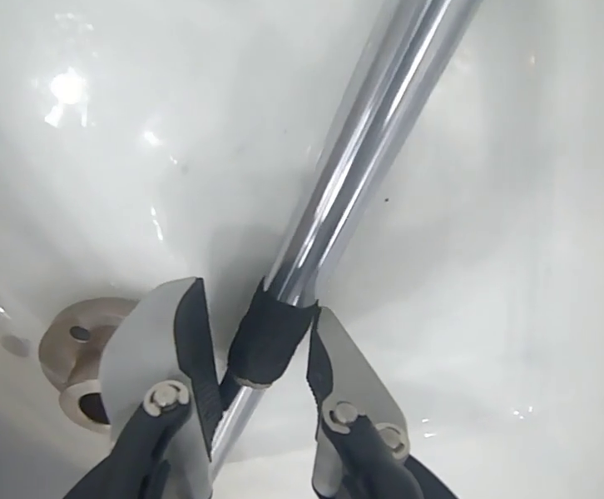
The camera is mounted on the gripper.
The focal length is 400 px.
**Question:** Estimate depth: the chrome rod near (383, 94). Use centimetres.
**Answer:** 9.9 centimetres.

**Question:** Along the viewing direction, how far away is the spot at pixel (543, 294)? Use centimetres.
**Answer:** 13.5 centimetres.

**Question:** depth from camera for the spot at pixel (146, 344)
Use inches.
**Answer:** 3.8 inches.

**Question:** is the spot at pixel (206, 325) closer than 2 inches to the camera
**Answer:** Nope.

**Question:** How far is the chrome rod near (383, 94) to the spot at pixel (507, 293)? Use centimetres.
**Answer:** 7.6 centimetres.

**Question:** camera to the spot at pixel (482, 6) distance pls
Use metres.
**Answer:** 0.096 metres.

